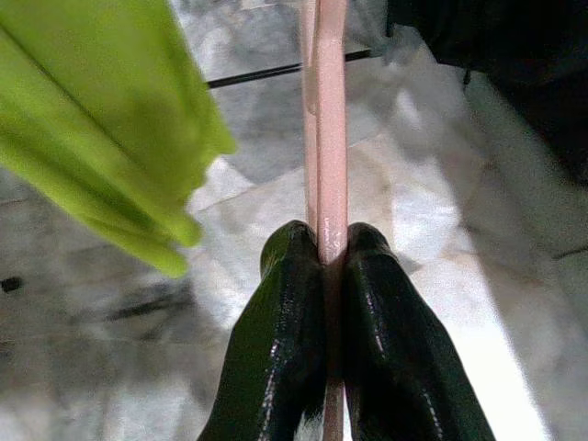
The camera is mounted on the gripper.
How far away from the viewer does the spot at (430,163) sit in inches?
33.0
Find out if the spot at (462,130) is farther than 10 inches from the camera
Yes.
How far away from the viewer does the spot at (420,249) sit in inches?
30.8
